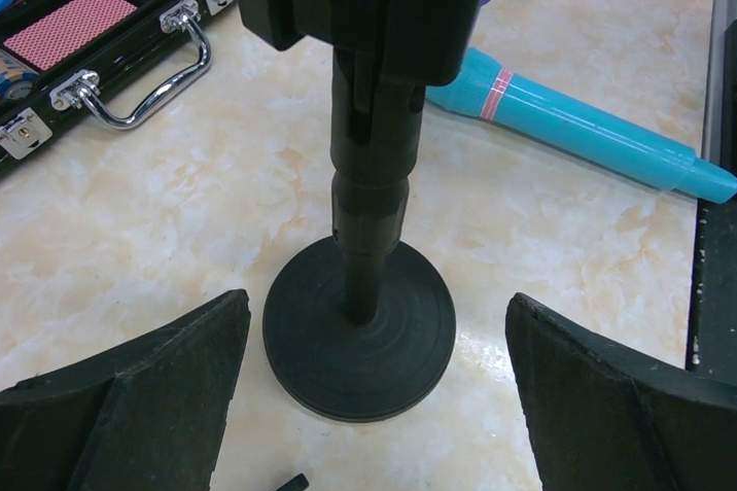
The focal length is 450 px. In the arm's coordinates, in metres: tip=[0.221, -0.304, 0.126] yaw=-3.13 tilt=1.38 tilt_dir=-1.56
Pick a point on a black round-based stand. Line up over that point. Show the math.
Black round-based stand: at (354, 370)
Going straight down, the gripper lands at: (372, 304)
Error right in the image: about -0.009 m
Error up in the image: about 0.003 m
Image right, in the arm's axes = (cos(yaw), sin(yaw)) = (cos(-3.13), sin(-3.13)) = (-1.000, -0.012)
Image up, in the arm's axes = (-sin(yaw), cos(yaw)) = (0.012, -1.000)
Move = error right * image right + error up * image up = -0.009 * (-1.000, -0.012) + 0.003 * (0.012, -1.000) = (0.009, -0.003) m
Target = tip + move = (0.221, -0.304) + (0.009, -0.003) = (0.230, -0.307) m
Distance to move = sqrt(0.009^2 + (-0.003)^2) = 0.009 m
Lined up before moving (within 0.02 m)? 0.009 < 0.02, so yes
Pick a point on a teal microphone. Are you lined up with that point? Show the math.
Teal microphone: at (491, 93)
Going straight down, the gripper lands at: (372, 304)
Error right in the image: about 0.081 m
Error up in the image: about 0.186 m
Image right, in the arm's axes = (cos(yaw), sin(yaw)) = (cos(-3.13), sin(-3.13)) = (-1.000, -0.012)
Image up, in the arm's axes = (-sin(yaw), cos(yaw)) = (0.012, -1.000)
Move = error right * image right + error up * image up = 0.081 * (-1.000, -0.012) + 0.186 * (0.012, -1.000) = (-0.079, -0.187) m
Target = tip + move = (0.221, -0.304) + (-0.079, -0.187) = (0.142, -0.491) m
Distance to move = sqrt((-0.079)^2 + (-0.187)^2) = 0.203 m
Lined up (within 0.02 m)? 0.203 >= 0.02, so no
